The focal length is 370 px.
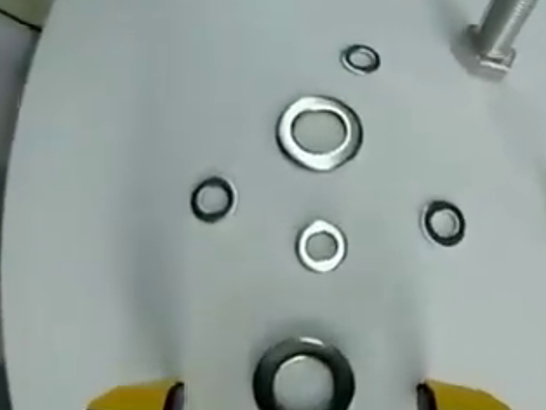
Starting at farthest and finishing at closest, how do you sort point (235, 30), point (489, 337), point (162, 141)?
point (235, 30), point (162, 141), point (489, 337)

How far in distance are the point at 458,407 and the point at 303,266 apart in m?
0.072

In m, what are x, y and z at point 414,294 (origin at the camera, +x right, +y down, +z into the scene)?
(0.051, 0.032, 0.123)

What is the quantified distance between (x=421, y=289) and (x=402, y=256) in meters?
0.014

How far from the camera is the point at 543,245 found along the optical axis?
4.88 inches

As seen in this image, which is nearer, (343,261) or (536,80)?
(343,261)

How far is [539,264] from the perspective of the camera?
0.399 feet

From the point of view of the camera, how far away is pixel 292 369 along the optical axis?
0.385 feet

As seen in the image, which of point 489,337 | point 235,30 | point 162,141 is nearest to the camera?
point 489,337

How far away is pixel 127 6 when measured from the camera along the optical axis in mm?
191

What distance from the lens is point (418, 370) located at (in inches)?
4.46

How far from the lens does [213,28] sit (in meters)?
0.175

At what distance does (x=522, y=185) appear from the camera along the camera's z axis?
0.134 m

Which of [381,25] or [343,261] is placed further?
[381,25]

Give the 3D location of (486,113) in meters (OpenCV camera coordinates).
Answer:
(0.098, -0.044, 0.147)

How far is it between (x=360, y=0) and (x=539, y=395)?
20.8 cm

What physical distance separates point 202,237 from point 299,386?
0.065 metres

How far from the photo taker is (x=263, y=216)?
0.137m

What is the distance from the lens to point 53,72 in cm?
17.8

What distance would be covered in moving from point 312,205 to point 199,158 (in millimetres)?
50

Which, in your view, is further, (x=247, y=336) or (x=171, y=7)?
(x=171, y=7)

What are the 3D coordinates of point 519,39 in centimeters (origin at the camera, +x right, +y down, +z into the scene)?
(14.1, -9.9, 16.4)

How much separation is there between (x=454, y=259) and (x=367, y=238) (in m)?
0.035
